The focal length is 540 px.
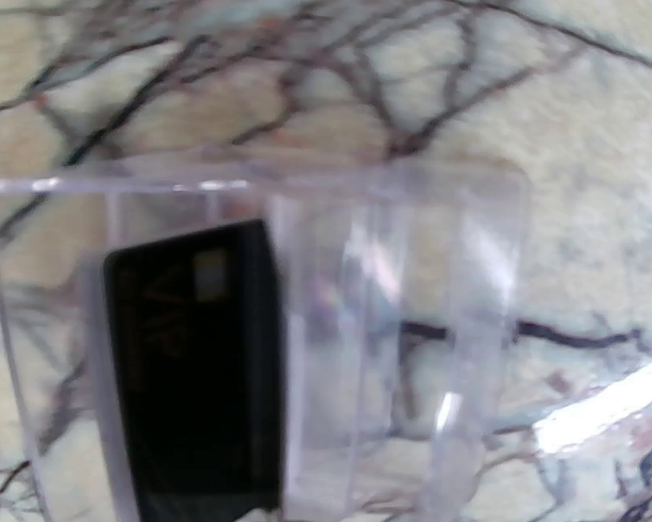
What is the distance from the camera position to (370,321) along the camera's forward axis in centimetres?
14.9

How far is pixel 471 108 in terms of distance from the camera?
0.129 metres

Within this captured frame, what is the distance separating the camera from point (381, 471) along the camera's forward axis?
0.164 metres

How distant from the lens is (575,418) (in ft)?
0.466

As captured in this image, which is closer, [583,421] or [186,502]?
[186,502]

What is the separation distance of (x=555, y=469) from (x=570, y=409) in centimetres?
2.3

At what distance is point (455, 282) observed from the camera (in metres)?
0.142

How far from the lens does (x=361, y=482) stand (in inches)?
6.58

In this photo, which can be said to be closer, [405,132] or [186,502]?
[186,502]

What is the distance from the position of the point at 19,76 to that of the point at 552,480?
23.3cm

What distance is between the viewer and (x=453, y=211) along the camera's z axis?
0.451ft

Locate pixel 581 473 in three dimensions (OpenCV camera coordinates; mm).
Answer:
(84, 67, 146)

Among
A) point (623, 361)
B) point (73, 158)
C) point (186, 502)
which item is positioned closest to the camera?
point (186, 502)

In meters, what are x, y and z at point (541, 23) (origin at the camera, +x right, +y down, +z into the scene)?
(0.057, -0.061, 0.118)

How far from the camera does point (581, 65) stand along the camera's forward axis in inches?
4.65

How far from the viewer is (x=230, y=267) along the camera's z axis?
110 millimetres

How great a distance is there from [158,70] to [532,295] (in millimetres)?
127

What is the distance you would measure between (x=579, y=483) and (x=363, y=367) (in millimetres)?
84

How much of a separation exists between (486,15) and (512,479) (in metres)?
0.137

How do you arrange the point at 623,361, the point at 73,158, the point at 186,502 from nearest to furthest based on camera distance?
1. the point at 186,502
2. the point at 623,361
3. the point at 73,158

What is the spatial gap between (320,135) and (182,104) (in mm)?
43

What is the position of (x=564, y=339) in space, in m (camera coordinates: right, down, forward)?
(0.068, 0.021, 0.138)
